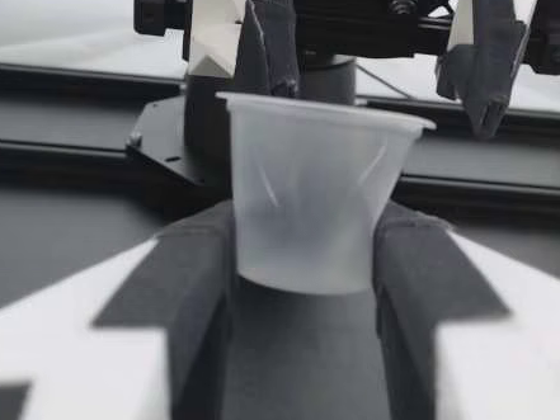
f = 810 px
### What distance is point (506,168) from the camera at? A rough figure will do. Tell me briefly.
About 65 centimeters.

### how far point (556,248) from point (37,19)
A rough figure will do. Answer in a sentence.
My estimate is 59 centimeters.

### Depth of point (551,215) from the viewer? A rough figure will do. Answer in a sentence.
The camera is 57 centimeters from point (551,215).

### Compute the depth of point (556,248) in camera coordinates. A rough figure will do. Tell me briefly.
Maybe 53 centimeters.

